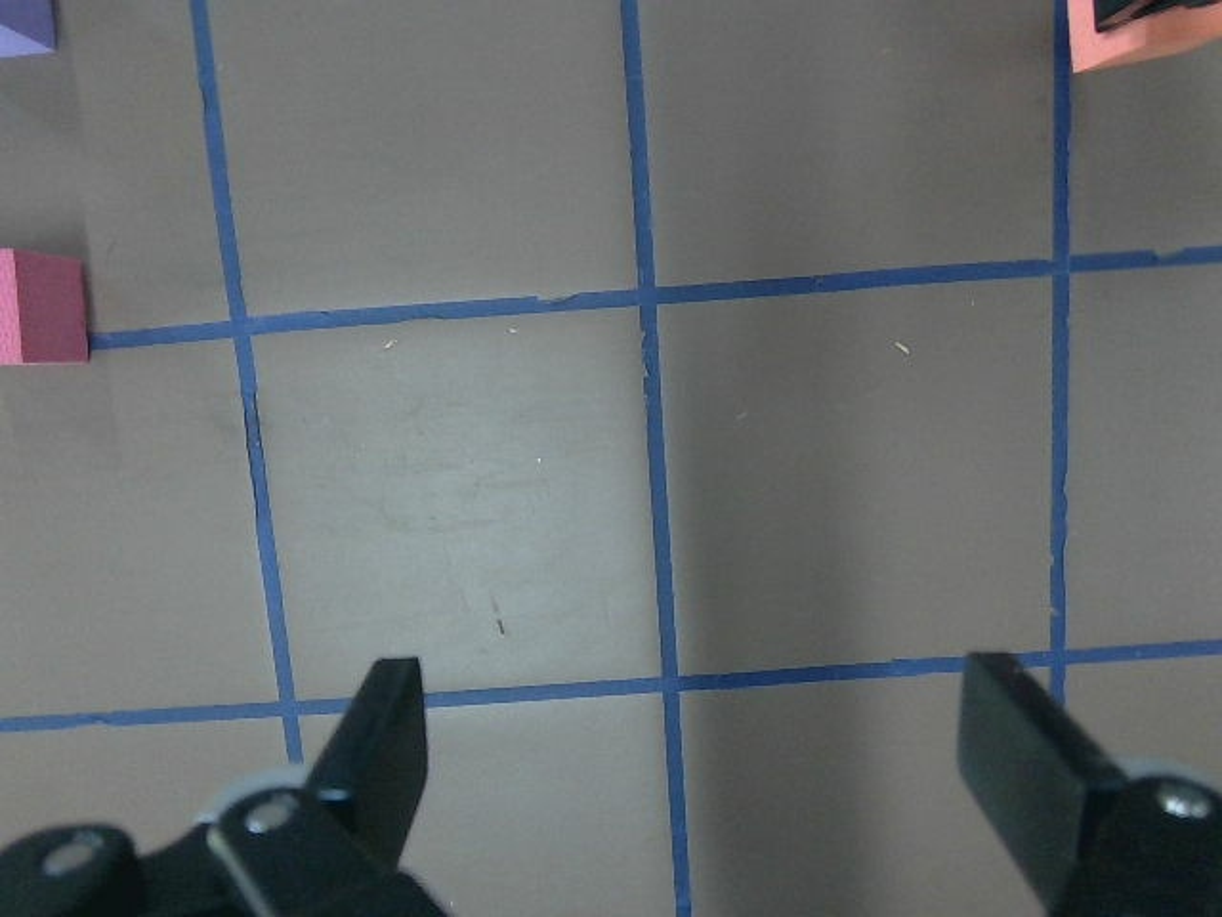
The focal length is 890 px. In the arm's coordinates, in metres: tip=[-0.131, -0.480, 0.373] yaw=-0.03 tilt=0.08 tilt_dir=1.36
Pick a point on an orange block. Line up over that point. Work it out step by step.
Orange block: at (1177, 29)
Spot straight below the gripper: (652, 438)
Gap right in the image ≈ 0.202 m
Gap up in the image ≈ 0.175 m
Image right, in the arm's axes = (cos(yaw), sin(yaw)) = (cos(-0.03), sin(-0.03)) = (1.000, -0.030)
Image up, in the arm's axes = (-sin(yaw), cos(yaw)) = (0.030, 1.000)
Move = gap right · image right + gap up · image up = 0.202 · (1.000, -0.030) + 0.175 · (0.030, 1.000) = (0.207, 0.169) m
Goal = tip + move = (-0.131, -0.480) + (0.207, 0.169) = (0.076, -0.311) m
Distance to move = √(0.207² + 0.169²) = 0.267 m
Lined up before the move (within 0.02 m)? 0.267 ≥ 0.02, so no
